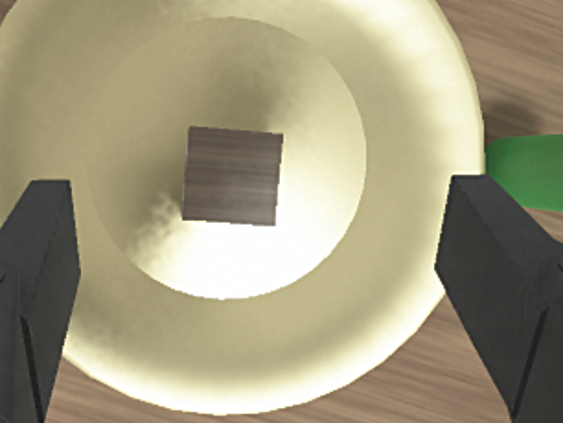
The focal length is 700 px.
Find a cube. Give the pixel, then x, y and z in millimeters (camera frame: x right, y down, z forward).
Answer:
(232, 177), at (-18, -13, 259)

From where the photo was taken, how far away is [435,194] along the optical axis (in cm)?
29.7

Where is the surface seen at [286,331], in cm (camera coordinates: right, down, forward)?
(0.2, 5.0, 29.5)

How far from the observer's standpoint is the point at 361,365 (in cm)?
29.2

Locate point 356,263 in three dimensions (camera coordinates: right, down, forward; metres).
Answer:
(0.031, 0.022, 0.300)

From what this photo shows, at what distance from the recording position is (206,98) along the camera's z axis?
29.0cm

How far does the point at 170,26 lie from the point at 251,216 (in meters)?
0.09

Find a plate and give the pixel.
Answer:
(240,59)

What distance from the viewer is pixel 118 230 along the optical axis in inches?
11.35

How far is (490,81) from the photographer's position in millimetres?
311

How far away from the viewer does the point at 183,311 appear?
292mm

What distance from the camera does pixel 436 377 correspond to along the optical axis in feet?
1.04

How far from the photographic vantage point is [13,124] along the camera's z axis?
269mm
